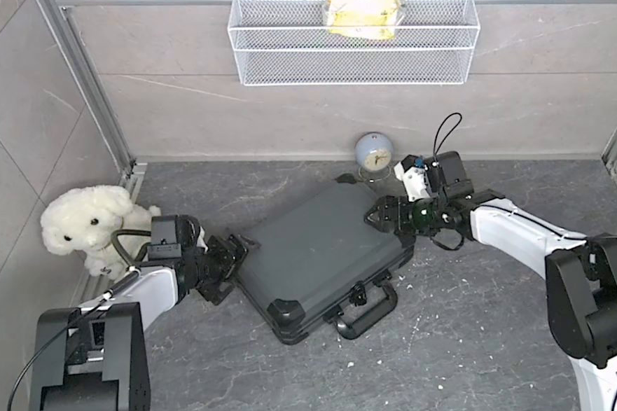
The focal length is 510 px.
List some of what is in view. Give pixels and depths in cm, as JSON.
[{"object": "yellow packet in basket", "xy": [361, 6], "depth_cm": 87.7}, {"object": "white wire mesh basket", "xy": [269, 42], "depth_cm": 90.6}]
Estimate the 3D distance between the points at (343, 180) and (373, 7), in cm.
34.5
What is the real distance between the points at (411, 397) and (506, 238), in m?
0.355
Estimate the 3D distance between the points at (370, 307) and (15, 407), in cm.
63.0
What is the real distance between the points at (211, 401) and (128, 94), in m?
0.682
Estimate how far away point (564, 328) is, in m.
0.592
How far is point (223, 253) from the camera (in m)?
0.864
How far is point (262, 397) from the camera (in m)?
0.878
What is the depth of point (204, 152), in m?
1.260
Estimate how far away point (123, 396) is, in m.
0.474
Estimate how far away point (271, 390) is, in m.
0.883
